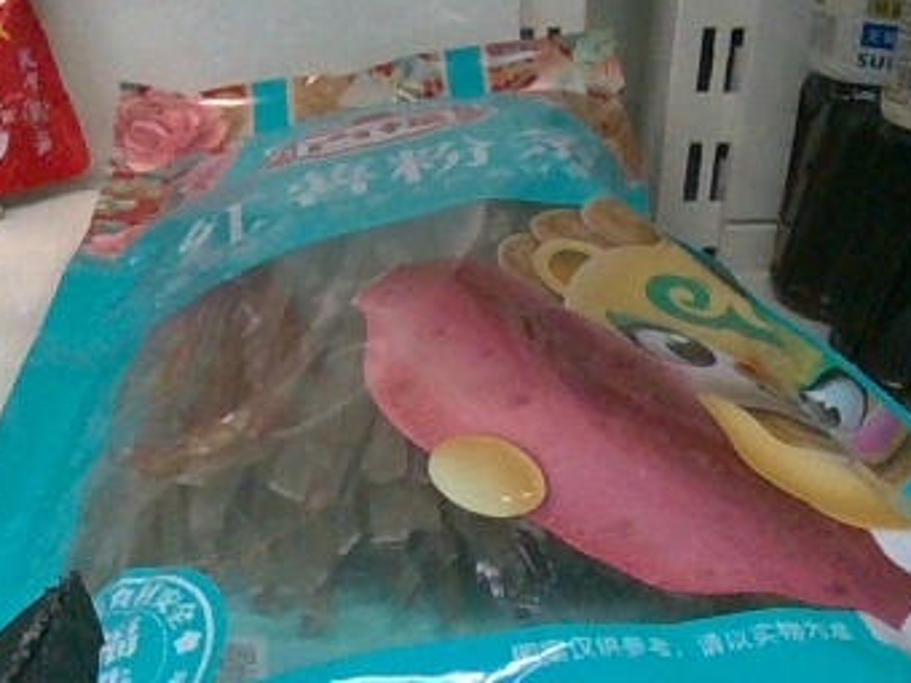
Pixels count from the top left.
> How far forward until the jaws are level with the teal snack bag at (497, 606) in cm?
Approx. 4.6cm.
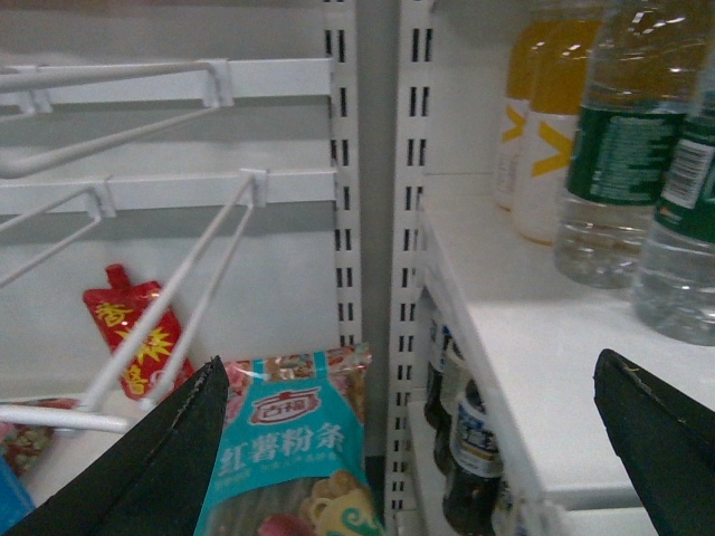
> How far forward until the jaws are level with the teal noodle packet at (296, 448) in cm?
Approx. 21.4cm.
